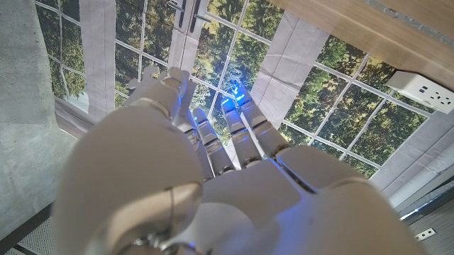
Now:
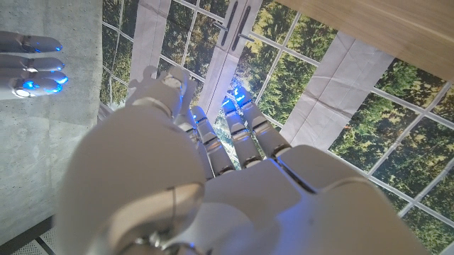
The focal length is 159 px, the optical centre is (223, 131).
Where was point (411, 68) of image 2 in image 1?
[341, 43]
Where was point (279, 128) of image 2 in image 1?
hidden
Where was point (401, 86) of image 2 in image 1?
[335, 59]
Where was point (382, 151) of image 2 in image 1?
[324, 115]
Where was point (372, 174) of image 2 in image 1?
[318, 134]
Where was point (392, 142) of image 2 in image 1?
[330, 107]
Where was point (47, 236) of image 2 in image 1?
[26, 242]
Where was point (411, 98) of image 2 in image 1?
[342, 69]
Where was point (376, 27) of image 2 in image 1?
[309, 10]
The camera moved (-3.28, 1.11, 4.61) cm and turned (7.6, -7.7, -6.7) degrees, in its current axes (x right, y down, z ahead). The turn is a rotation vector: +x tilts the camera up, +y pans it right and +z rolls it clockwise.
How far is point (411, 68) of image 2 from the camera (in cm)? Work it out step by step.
Match in image 1: (341, 43)
Lens distortion: small, but non-square pixels can throw off triangulation
Estimated depth ≈ 39.7 cm
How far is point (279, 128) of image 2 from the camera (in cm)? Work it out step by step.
Match in image 1: hidden, so can't triangulate
Estimated depth ≈ 54.6 cm
